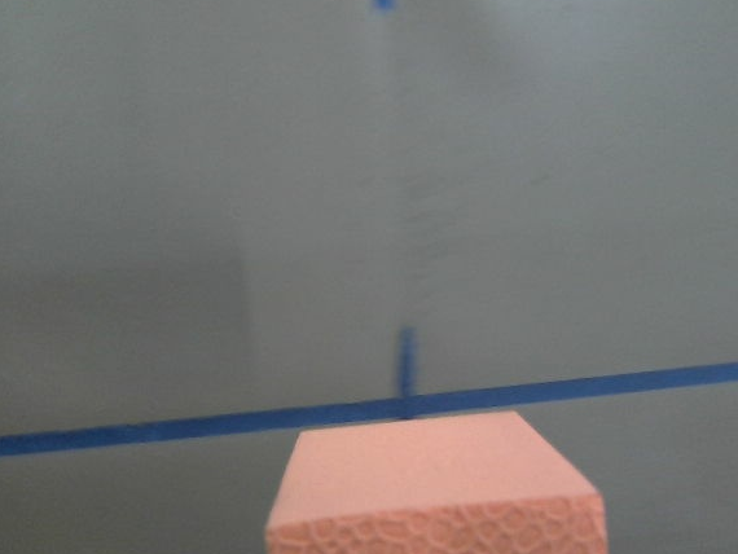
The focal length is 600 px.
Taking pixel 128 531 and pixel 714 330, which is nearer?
pixel 128 531

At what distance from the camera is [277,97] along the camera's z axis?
30.3cm

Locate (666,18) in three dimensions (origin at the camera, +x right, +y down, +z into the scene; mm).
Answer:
(160, -139, 318)

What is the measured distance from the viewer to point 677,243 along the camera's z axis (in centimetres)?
31.1

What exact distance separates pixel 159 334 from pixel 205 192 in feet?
0.238

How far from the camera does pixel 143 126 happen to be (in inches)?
11.78

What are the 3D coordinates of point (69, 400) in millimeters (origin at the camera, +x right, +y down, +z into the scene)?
(-141, 58, 289)

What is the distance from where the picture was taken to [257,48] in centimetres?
30.4

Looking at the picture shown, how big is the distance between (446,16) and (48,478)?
299 mm

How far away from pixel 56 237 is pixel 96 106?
67mm

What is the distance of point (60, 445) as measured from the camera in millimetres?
287

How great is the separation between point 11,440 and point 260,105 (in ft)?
0.653

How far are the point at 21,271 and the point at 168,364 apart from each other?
8.3 centimetres

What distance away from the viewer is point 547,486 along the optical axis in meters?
0.125

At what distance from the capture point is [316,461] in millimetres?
142

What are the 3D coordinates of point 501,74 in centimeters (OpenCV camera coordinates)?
(6.9, -10.5, 31.1)

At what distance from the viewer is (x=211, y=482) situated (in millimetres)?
289

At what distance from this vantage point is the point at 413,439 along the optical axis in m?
0.150

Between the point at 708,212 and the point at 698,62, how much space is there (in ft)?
0.268

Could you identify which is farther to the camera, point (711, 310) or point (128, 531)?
point (711, 310)
